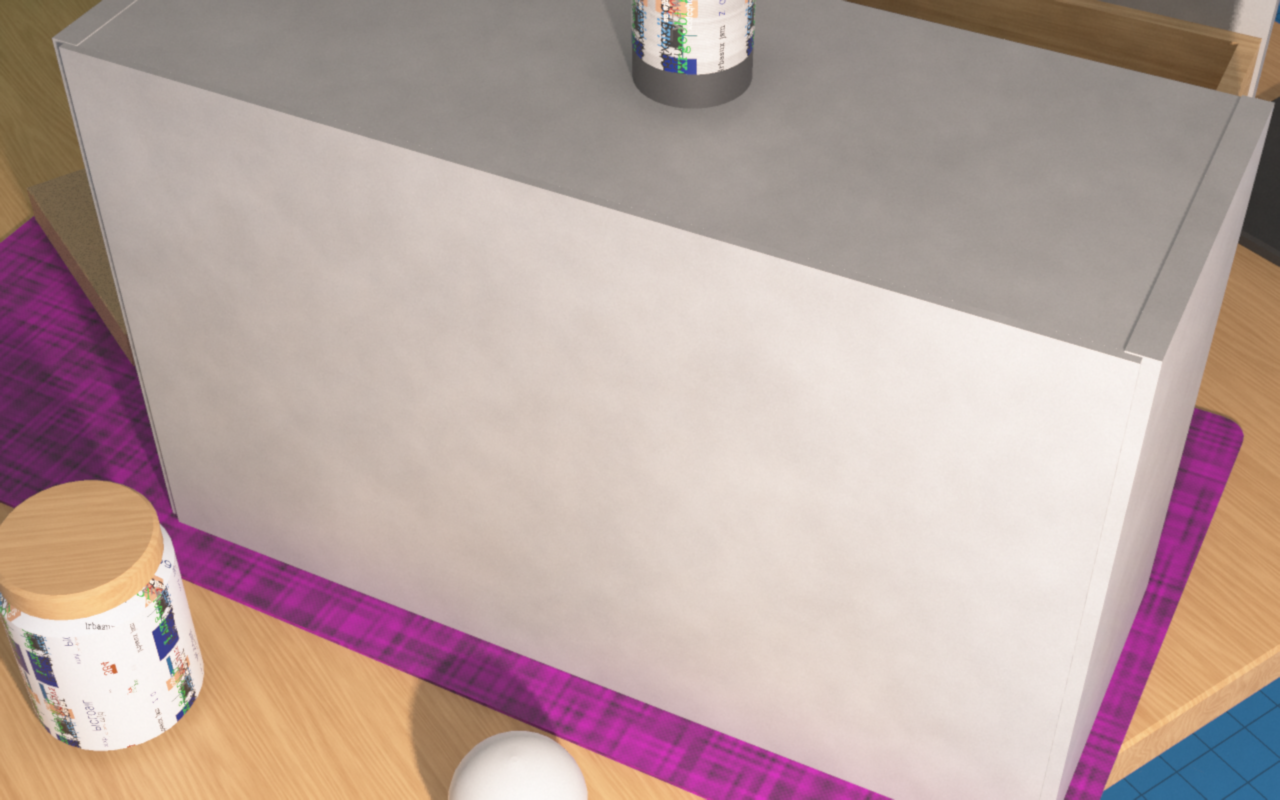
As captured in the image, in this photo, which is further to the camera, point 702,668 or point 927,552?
point 702,668

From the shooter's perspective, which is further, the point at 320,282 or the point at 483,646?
the point at 483,646

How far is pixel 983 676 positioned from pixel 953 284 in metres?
0.176

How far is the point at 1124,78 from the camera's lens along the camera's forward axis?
707 mm

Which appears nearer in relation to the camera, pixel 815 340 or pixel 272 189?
pixel 815 340

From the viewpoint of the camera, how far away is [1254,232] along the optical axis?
1061mm

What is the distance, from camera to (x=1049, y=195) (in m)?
0.653

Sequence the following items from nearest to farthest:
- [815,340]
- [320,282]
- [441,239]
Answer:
[815,340] < [441,239] < [320,282]

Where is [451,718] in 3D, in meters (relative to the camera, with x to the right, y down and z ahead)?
(-0.083, 0.141, 0.825)

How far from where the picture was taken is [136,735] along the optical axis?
2.641 feet

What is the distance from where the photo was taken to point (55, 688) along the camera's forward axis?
0.781 m

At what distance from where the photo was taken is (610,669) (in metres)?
0.824

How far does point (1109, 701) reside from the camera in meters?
0.826

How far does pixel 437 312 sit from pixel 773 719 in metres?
0.227

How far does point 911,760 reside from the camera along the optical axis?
2.517 ft

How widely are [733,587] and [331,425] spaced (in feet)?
0.624

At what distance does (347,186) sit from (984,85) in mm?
243

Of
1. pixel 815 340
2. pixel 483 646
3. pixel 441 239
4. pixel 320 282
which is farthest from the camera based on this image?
pixel 483 646

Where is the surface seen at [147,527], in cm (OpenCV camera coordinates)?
(-20.4, 5.3, 77.3)

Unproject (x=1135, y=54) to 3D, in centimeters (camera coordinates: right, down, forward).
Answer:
(21.6, -15.1, 81.5)

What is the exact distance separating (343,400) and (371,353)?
38mm

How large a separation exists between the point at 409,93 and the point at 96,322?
389 millimetres

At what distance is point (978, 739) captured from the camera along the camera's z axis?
73.9 centimetres
